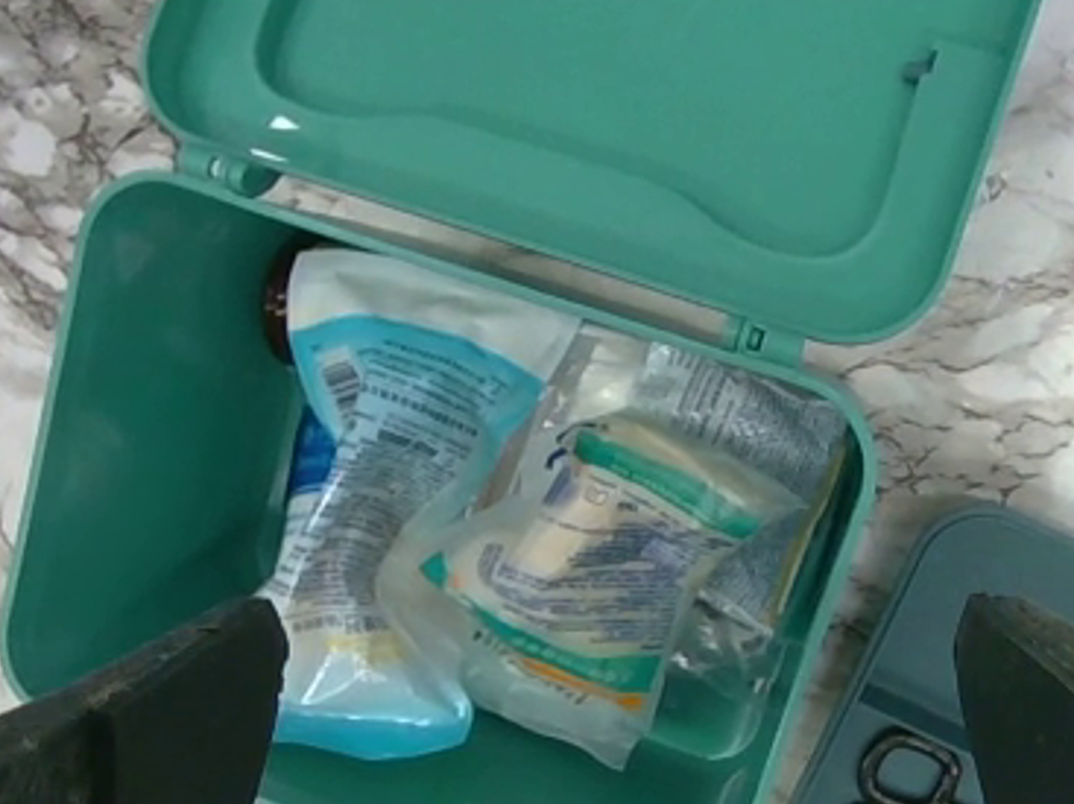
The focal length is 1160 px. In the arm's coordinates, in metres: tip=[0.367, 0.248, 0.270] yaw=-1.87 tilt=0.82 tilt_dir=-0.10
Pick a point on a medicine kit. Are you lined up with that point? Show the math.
Medicine kit: at (680, 33)
Spot straight below the gripper: (760, 492)
Error right in the picture ≈ -0.022 m
Error up in the picture ≈ 0.122 m
Picture right, in the arm's axes = (cos(yaw), sin(yaw)) = (cos(-1.87), sin(-1.87)) = (-0.295, -0.956)
Picture up, in the arm's axes = (-sin(yaw), cos(yaw)) = (0.956, -0.295)
Move = error right · picture right + error up · picture up = -0.022 · (-0.295, -0.956) + 0.122 · (0.956, -0.295) = (0.123, -0.015) m
New position = tip + move = (0.367, 0.248) + (0.123, -0.015) = (0.490, 0.233) m
Length of the move = √(0.123² + (-0.015)²) = 0.124 m
Lined up (within 0.02 m)? 0.124 ≥ 0.02, so no
